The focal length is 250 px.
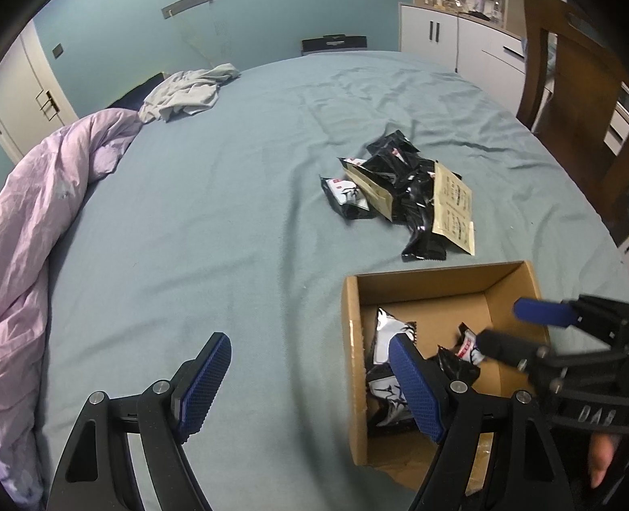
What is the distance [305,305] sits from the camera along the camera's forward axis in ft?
0.790

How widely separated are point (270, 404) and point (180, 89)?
0.780 metres

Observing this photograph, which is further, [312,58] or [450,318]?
[312,58]

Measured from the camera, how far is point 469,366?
171 millimetres

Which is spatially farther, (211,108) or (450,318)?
(211,108)

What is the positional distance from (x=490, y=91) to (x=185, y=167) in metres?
1.168

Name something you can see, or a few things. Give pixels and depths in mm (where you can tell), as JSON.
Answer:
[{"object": "brown wooden chair", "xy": [571, 99]}, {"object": "wide bed", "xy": [233, 187], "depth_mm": 336}, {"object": "crumpled lilac duvet", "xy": [39, 219]}, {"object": "grey garment", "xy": [188, 90], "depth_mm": 520}]

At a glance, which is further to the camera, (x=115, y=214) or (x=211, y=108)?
(x=211, y=108)

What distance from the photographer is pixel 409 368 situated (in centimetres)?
8.6

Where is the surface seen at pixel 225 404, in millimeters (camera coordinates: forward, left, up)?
(196, 85, -141)

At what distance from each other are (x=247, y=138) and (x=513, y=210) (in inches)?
17.86

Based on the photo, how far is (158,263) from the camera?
28.4cm

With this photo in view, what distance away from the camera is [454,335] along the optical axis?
21.2cm

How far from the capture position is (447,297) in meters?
0.232

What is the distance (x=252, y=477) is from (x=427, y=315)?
0.236 m

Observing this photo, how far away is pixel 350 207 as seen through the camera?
275mm

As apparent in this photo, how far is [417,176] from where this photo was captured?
0.893ft

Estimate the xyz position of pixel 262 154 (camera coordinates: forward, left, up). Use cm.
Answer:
(36.8, 8.2, 16.1)
